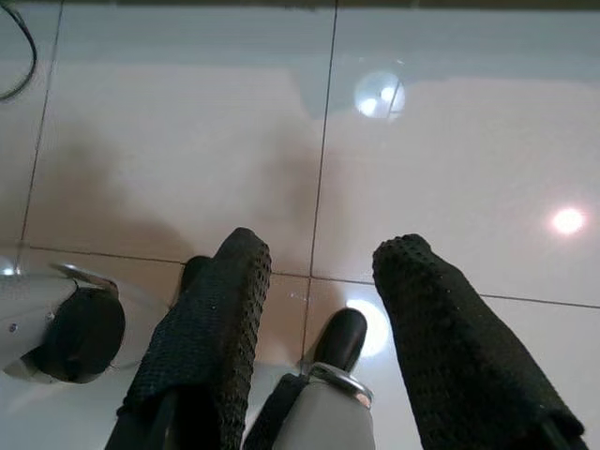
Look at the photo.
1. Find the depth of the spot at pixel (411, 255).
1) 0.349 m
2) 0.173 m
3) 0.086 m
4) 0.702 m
3)
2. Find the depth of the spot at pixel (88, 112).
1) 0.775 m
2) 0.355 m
1)
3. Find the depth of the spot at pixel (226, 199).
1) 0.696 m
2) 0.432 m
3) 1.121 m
1)
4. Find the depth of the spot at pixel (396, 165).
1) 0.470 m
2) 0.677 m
2)
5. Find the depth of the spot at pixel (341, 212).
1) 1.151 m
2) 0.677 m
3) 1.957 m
2)
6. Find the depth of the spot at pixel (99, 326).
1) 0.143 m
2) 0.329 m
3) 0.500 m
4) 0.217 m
2)
